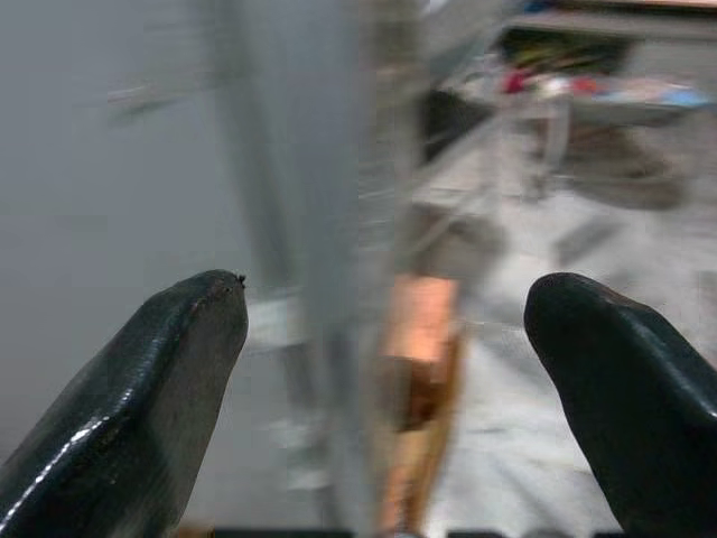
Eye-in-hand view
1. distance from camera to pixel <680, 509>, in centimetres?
The depth is 6.1 cm.
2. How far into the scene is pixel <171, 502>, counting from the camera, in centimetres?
That's 6.9 cm.
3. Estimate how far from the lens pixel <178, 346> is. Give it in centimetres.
It's 6.8 cm away.
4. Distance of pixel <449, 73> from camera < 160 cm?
yep
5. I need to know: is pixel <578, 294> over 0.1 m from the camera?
nope
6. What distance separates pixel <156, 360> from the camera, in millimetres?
Pixel <156, 360> sits about 64 mm away.
